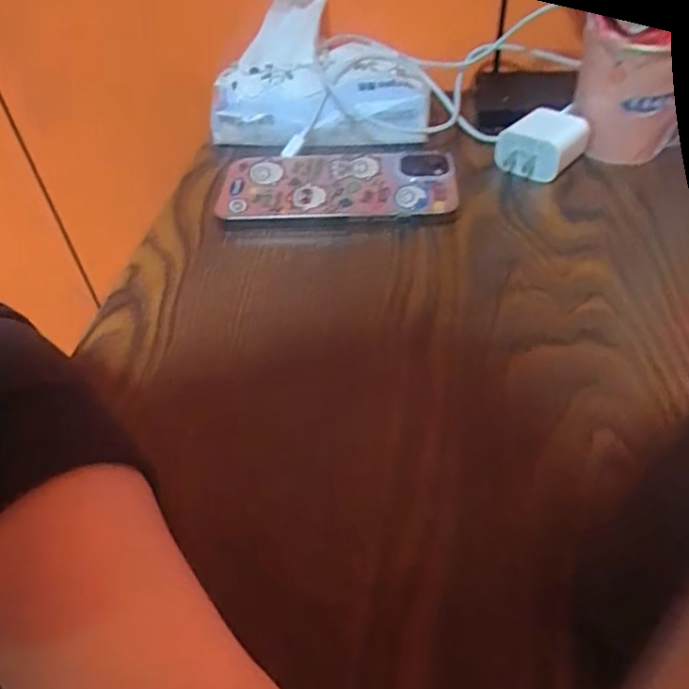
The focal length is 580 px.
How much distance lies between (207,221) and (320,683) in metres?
0.254

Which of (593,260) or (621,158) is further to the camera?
(621,158)

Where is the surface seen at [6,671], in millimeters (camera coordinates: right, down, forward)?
(-86, 83, 149)

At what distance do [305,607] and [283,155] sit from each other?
27.5cm

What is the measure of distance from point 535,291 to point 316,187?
13.9cm

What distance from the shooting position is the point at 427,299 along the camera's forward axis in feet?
0.952

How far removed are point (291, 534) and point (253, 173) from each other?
9.16 inches

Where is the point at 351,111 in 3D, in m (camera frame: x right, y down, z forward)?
(0.004, -0.148, 0.370)

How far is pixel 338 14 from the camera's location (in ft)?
1.423

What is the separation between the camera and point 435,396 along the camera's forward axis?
250mm

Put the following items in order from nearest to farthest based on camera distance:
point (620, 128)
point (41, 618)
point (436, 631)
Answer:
point (41, 618) → point (436, 631) → point (620, 128)

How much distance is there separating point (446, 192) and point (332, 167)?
2.85 inches

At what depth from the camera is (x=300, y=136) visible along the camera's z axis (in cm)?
37.2

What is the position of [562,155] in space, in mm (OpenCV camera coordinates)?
(128, -111, 343)

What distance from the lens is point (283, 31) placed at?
37.5 centimetres

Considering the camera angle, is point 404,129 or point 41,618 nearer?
point 41,618

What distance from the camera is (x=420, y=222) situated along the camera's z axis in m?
0.325

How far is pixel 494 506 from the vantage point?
0.704 feet

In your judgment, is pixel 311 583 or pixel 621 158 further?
pixel 621 158

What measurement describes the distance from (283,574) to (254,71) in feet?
1.028

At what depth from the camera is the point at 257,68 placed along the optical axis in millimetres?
376

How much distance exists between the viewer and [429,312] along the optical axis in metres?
0.284

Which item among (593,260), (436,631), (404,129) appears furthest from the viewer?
(404,129)
